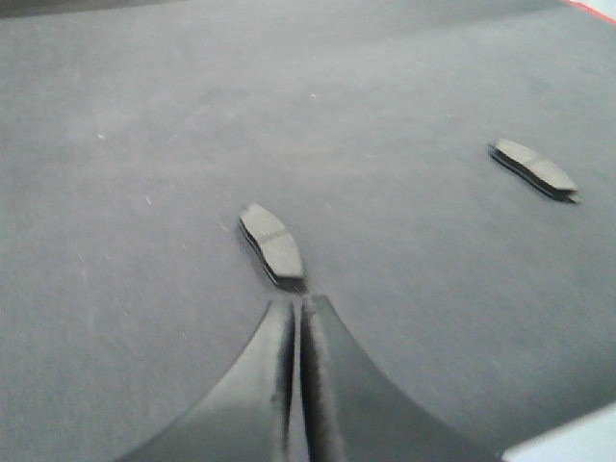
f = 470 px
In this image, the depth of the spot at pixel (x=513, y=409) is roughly 34.5 cm.
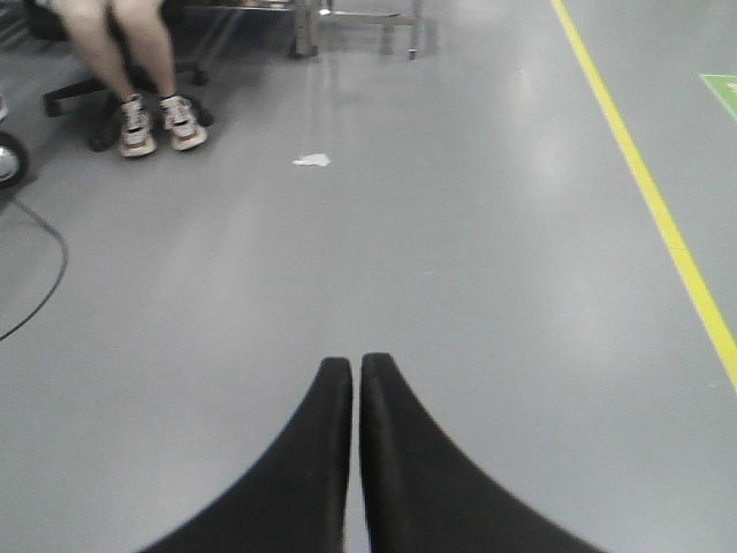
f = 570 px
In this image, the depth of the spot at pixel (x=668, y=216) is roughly 179.9 cm.
